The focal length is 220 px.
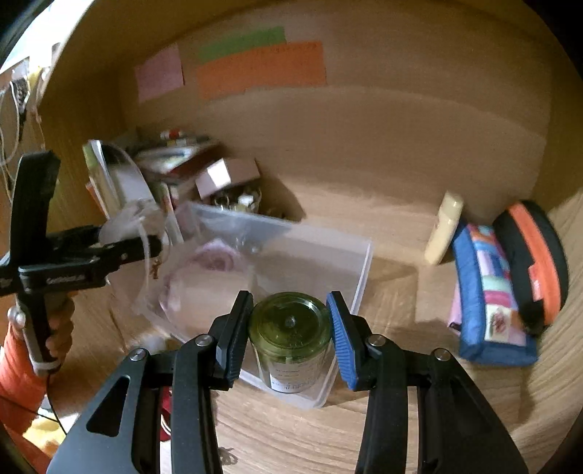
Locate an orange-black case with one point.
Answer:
[536,259]

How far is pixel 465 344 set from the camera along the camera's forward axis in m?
0.14

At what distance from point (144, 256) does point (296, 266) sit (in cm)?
18.3

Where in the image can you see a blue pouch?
[488,288]

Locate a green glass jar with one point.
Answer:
[290,328]

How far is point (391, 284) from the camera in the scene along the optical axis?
0.26 m

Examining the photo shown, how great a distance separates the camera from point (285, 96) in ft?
0.83

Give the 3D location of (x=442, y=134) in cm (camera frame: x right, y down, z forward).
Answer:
(18.7, -13.1, 20.2)

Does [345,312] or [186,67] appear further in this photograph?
[186,67]

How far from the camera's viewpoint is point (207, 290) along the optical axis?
165mm

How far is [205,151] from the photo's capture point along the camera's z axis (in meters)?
0.32

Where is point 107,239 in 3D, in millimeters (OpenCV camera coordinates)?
(-159, -3, 153)

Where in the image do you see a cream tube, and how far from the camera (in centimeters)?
(445, 226), 22.5 centimeters

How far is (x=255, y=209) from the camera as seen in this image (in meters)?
0.33

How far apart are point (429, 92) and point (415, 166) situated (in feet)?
0.33

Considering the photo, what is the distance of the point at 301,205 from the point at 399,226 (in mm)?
159

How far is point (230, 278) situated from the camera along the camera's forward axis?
0.573 ft

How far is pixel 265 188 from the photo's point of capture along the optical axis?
36.6cm

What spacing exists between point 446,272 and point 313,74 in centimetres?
31.4

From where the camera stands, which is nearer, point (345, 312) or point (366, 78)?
point (345, 312)

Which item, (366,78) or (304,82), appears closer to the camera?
(366,78)
